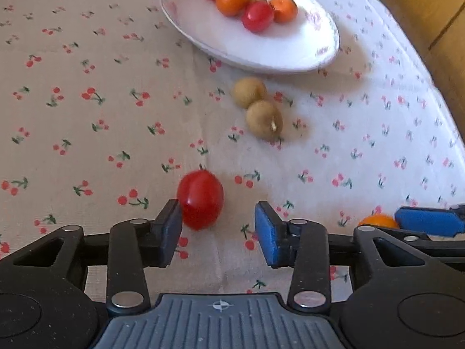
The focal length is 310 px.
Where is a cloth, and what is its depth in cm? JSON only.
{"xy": [56, 56], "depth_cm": 23.4}
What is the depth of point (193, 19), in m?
0.29
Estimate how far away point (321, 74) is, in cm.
30.1
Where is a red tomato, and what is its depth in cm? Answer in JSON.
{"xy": [200, 199], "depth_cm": 17.5}
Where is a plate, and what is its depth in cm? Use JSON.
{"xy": [288, 51], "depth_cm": 30.2}
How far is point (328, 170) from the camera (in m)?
0.24
